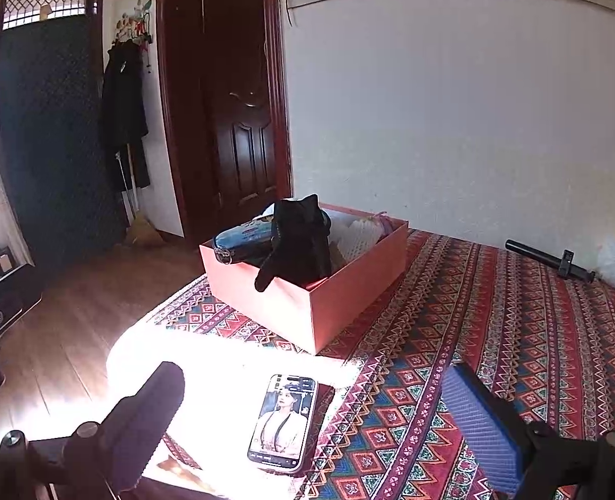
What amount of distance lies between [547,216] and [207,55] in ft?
7.11

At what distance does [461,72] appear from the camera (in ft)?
2.26

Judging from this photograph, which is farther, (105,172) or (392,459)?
(105,172)

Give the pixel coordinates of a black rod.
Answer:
(549, 258)

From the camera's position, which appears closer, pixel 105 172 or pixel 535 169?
pixel 535 169

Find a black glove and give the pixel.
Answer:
[297,250]

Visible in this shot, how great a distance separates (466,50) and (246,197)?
2.06m

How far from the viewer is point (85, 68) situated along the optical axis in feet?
5.70

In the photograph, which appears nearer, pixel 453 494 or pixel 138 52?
pixel 453 494

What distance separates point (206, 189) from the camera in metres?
2.14

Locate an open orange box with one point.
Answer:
(344,298)

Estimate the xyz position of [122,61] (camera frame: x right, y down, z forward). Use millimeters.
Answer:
(-1289, -1344, 1589)

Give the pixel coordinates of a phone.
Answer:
(285, 424)

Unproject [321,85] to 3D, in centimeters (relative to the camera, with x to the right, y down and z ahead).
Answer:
(4.5, -57.4, 96.8)

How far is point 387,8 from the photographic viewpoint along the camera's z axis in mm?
716

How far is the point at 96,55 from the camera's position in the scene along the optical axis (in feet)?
5.78

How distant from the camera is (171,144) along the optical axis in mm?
1809

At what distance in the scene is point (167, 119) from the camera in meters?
1.73

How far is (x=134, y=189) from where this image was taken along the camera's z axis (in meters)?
2.21

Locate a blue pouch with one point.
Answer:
(244, 237)

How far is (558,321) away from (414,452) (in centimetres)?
42.1

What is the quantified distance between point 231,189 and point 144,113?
91.2cm
